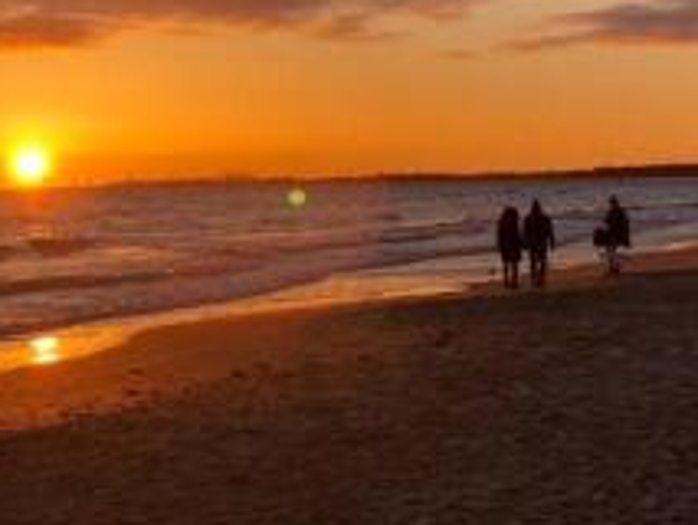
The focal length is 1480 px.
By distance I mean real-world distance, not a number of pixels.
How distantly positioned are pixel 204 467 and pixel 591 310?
17.9m

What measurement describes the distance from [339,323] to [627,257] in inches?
945

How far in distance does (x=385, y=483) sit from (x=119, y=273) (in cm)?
4173

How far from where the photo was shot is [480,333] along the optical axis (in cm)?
2814

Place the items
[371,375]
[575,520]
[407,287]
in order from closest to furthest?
[575,520], [371,375], [407,287]

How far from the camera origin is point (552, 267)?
4995 cm

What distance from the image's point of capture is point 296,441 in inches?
663

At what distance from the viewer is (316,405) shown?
19615 millimetres

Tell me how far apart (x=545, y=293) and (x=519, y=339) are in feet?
34.6

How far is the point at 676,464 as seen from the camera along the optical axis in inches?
588

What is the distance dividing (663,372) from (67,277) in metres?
34.9

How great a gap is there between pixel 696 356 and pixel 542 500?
35.8 ft

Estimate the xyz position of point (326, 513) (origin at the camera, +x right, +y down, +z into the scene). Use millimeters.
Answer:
(-217, 2192, 13120)

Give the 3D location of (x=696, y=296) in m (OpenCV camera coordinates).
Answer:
(7.79, 0.76, 34.74)

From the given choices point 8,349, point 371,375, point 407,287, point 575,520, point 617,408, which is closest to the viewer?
point 575,520

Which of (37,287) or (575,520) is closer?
(575,520)

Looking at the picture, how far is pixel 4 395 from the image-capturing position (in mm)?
22062

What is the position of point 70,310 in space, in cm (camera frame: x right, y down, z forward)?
(-763, 132, 4004)

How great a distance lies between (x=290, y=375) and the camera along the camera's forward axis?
22.9m

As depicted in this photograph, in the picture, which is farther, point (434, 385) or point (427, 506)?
point (434, 385)

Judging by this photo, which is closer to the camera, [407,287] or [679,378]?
[679,378]

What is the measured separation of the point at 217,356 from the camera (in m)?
26.4

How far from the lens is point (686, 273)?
42651mm
